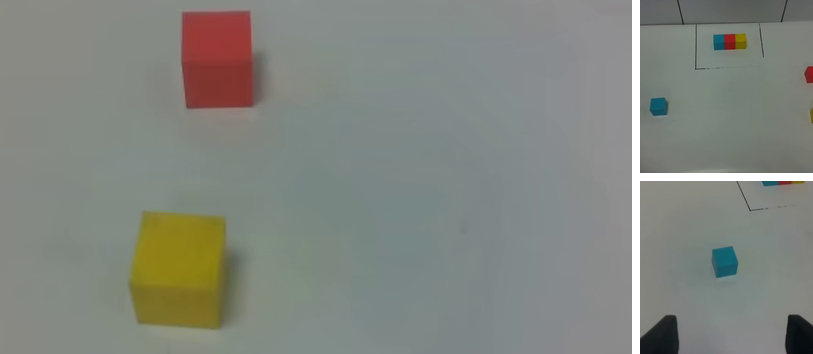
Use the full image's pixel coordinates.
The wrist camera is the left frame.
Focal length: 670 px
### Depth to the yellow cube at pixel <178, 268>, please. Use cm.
31.6

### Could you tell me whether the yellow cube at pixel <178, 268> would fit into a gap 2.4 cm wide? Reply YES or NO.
NO

